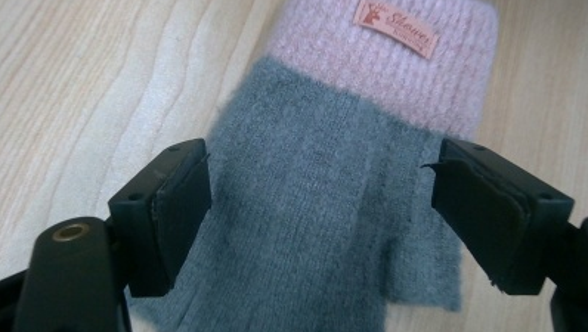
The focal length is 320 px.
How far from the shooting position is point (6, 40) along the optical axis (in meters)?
0.135

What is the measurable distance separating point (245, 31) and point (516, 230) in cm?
13.1

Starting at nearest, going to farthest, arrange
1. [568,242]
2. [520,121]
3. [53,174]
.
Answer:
1. [568,242]
2. [53,174]
3. [520,121]

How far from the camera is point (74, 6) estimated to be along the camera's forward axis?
0.141 meters

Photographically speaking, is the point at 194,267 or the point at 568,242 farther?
the point at 194,267

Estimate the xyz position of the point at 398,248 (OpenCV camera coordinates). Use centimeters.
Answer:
(4.0, 3.2, 12.3)

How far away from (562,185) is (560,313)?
11.5 centimetres

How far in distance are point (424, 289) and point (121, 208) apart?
0.110 meters

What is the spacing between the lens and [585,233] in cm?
6.1

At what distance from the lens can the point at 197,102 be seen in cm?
13.8

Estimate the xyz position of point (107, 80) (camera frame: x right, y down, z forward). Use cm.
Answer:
(-7.9, -3.6, 13.6)

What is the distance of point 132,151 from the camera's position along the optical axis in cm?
13.1

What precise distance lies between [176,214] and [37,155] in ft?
0.291

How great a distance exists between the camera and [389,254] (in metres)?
0.123

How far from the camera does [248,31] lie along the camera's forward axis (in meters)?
0.148

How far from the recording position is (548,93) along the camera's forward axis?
0.159m

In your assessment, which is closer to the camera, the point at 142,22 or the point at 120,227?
the point at 120,227
